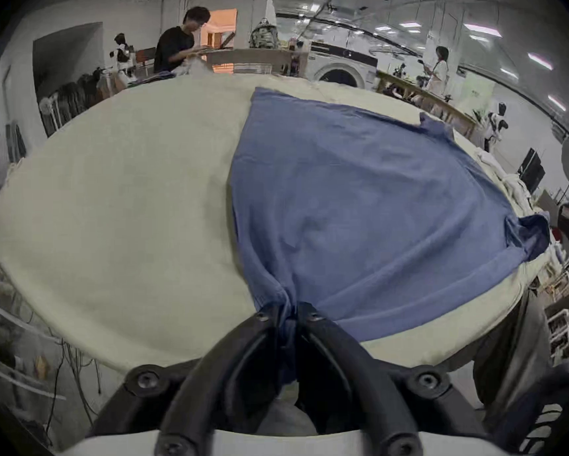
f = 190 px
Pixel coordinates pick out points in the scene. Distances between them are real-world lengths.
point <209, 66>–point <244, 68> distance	34.2 cm
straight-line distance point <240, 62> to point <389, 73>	129.9 cm
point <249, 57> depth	109.7 cm
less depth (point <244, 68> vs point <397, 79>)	point <397, 79>
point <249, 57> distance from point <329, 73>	67.1 cm
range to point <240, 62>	116.7 cm
